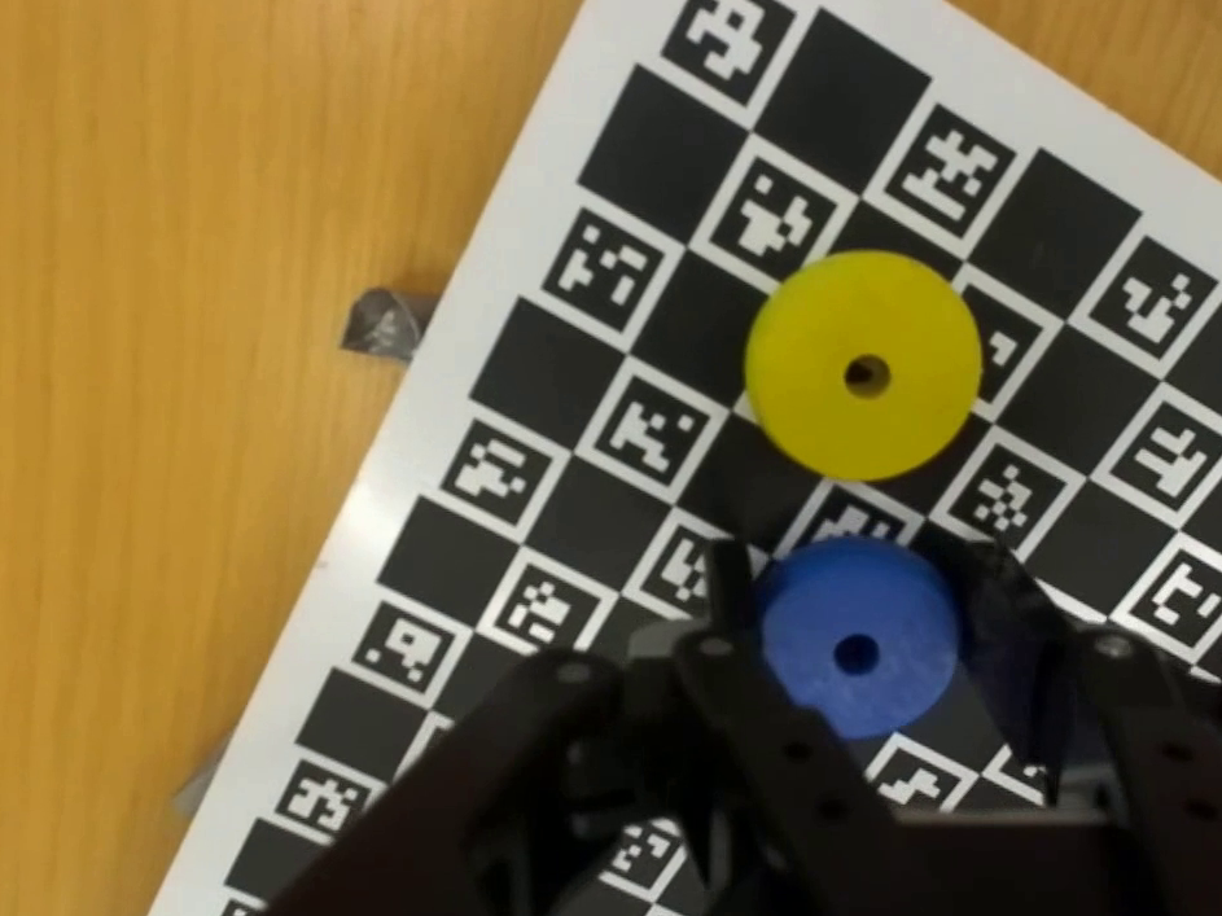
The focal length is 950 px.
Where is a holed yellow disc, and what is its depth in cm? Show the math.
Location: (864, 347)
Opposite edges: (781, 447), (947, 281)
Size in the image = sqrt((947 - 781)**2 + (447 - 281)**2) = 235 px
Real size ~ 3.6 cm
Distance = focal length * real size / size in the image = 950 * 3.6 / 235 = 14.6 cm
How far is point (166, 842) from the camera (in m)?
0.222
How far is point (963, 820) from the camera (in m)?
0.097
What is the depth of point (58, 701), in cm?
21.1
